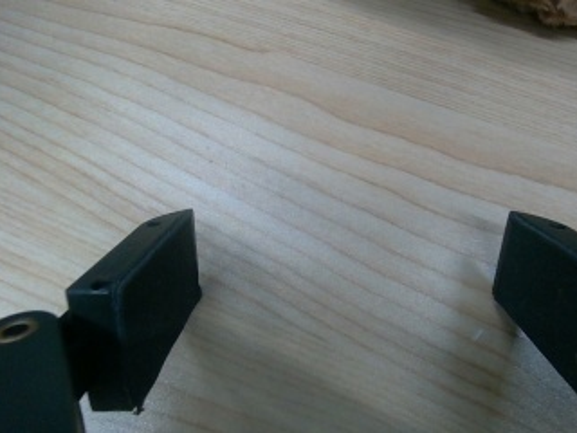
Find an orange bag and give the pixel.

no orange bag visible

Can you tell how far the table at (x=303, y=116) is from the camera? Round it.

0.13 m

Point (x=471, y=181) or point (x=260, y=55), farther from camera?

point (x=260, y=55)

